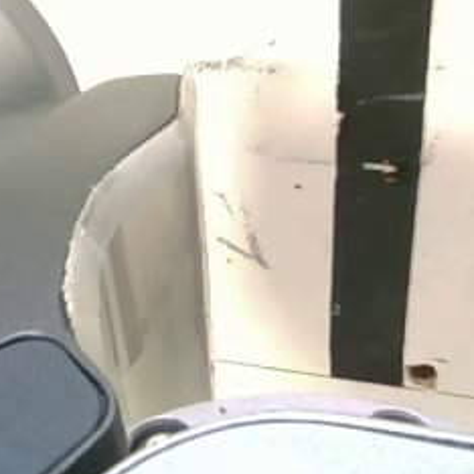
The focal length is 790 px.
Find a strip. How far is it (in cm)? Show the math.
Location: (381, 57)
Endpoints: (337, 87), (426, 93)
Size in the image = sqrt((426 - 337)**2 + (93 - 87)**2) = 89 px
Actual size ~ 2.0 cm
Distance = focal length * actual size / size in the image = 790 * 2.0 / 89 = 17.8 cm
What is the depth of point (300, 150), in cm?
19.4
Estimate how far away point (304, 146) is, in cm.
19.3
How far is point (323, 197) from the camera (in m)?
0.199
